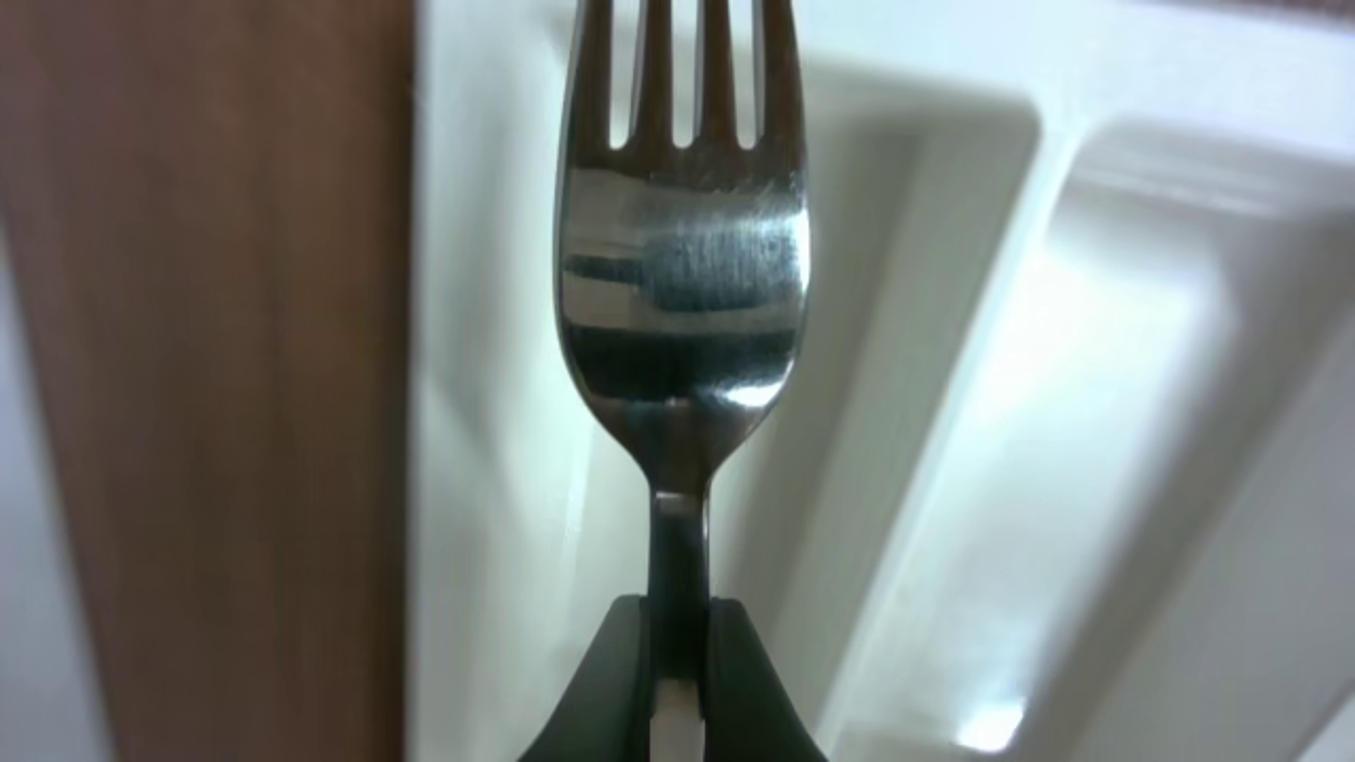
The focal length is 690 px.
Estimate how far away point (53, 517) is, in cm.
29.1
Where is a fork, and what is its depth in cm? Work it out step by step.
Location: (680, 219)
Edges: (574, 379), (786, 379)
Size in pixels = 786 - 574 = 212 px
True size ≈ 2.4 cm
Depth = focal length · true size / size in pixels = 690 · 2.4 / 212 = 7.8 cm
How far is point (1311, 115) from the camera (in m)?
0.11
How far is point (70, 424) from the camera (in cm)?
26.8
